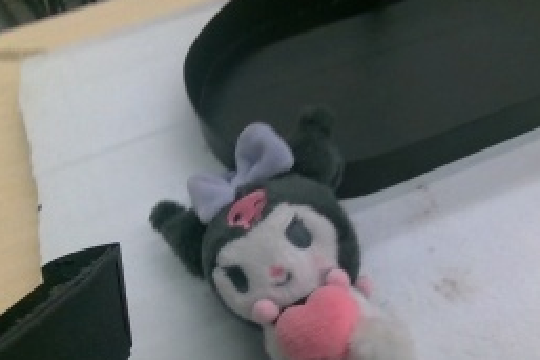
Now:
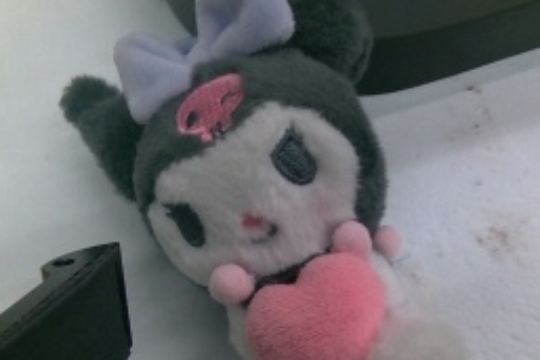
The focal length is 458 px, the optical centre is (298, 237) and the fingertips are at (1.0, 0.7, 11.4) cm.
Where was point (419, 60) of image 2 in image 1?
[378, 172]
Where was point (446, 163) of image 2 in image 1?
[408, 238]
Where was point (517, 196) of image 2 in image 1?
[460, 256]
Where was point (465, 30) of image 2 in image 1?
[405, 152]
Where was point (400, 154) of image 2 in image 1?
[375, 235]
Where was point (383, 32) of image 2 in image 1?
[352, 157]
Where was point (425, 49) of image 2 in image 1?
[381, 166]
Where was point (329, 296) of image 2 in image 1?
[323, 307]
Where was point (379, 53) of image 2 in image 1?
[349, 171]
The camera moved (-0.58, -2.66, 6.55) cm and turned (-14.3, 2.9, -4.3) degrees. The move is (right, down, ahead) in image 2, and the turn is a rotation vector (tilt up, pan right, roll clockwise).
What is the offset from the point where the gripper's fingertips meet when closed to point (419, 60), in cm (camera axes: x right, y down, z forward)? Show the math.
In image 1: (378, 172)
Lens distortion: small
With the camera's turn undone = (378, 172) rotated by (14.3, -2.9, 4.3) degrees = (368, 56)
Parallax in x = 368 − 419 = -51 px
Pixels from centre = 368 − 298 = 70 px
Depth = (focal length × move right − pixels from centre × move ahead) / parallax = (458 × (-0.58) − 70 × 6.55) / (-51) = (-265.64 − 458.5) / (-51) = -724.14 / (-51) = 14.2 cm
Right of the camera = (x − centre x) × depth / focal length = (419 − 298) × 14.2 / 458 = 3.8 cm
Down from the camera = (y − centre y) × depth / focal length = (60 − 237) × 14.2 / 458 = -5.5 cm
Offset = (right, down, depth) − fingertips = (3.8, -5.5, 14.2) − (1.0, 0.7, 11.4) = (2.8, -6.2, 2.8) cm
Between the fingers? no
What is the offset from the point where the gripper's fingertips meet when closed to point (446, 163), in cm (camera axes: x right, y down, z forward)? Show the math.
In image 1: (408, 238)
Lens distortion: small
With the camera's turn undone = (408, 238) rotated by (14.3, -2.9, 4.3) degrees = (390, 130)
Parallax in x = 390 − 446 = -56 px
Pixels from centre = 390 − 298 = 92 px
Depth = (focal length × move right − pixels from centre × move ahead) / parallax = (458 × (-0.58) − 92 × 6.55) / (-56) = (-265.64 − 602.6) / (-56) = -868.24 / (-56) = 15.5 cm
Right of the camera = (x − centre x) × depth / focal length = (446 − 298) × 15.5 / 458 = 5.0 cm
Down from the camera = (y − centre y) × depth / focal length = (163 − 237) × 15.5 / 458 = -2.5 cm
Offset = (right, down, depth) − fingertips = (5.0, -2.5, 15.5) − (1.0, 0.7, 11.4) = (4.0, -3.2, 4.1) cm
Between the fingers? no
